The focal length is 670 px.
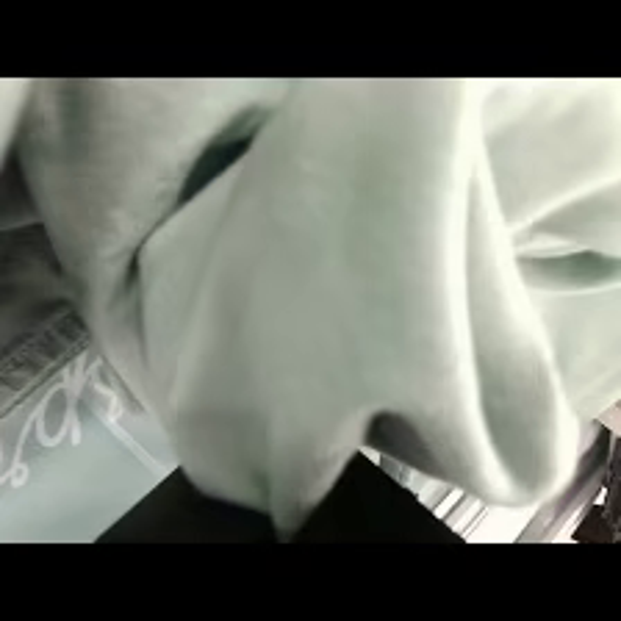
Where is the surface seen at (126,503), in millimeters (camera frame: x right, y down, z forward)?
(-45, 50, 185)

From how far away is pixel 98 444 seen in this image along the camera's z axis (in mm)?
171

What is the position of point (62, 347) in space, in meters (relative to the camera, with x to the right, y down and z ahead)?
(-0.053, 0.006, 0.155)

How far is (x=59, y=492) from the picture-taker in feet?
0.553

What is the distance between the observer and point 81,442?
0.550 feet

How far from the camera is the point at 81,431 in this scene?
0.167 metres

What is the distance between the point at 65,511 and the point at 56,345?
47 millimetres

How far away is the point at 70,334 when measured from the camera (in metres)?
0.155

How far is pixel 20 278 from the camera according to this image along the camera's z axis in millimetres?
143

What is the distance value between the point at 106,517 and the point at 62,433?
32mm

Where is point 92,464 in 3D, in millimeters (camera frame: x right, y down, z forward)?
(-51, 37, 172)

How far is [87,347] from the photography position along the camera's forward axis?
15.9cm

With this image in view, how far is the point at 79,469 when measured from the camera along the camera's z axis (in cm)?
17.0

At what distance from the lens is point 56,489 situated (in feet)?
0.550
